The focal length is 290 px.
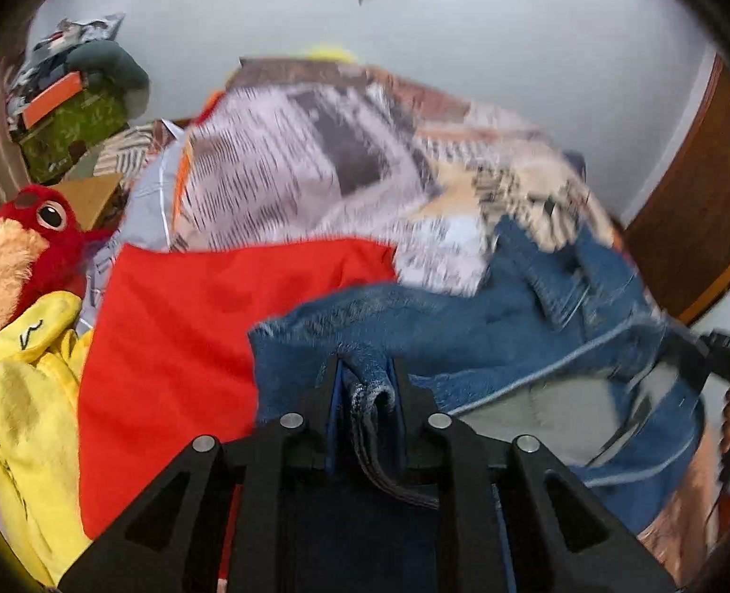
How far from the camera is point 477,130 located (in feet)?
1.29

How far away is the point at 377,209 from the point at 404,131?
5.62 inches

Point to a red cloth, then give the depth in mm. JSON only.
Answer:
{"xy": [186, 329], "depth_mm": 159}

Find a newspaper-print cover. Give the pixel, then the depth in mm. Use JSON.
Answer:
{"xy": [318, 144], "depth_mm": 284}

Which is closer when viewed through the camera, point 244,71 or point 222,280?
point 222,280

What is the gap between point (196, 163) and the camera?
0.796 ft

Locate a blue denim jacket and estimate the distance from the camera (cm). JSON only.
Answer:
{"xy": [460, 329], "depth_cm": 16.2}

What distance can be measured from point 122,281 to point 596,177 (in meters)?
2.02

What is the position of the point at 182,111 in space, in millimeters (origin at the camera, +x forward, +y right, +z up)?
(920, -829, 836)

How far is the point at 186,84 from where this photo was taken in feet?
2.69

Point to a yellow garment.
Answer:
(30,395)

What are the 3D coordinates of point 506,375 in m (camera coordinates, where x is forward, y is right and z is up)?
(0.139, 0.076, -0.043)

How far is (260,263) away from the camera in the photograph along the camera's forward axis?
0.18 metres

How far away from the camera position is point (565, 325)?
175 millimetres

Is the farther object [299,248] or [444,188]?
[444,188]

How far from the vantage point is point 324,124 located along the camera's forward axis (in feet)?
0.96

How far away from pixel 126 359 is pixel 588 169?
6.419ft

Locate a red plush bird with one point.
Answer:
[30, 234]

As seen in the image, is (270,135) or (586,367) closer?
(586,367)

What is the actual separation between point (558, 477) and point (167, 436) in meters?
0.17

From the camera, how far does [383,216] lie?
323mm

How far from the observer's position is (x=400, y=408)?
82 mm
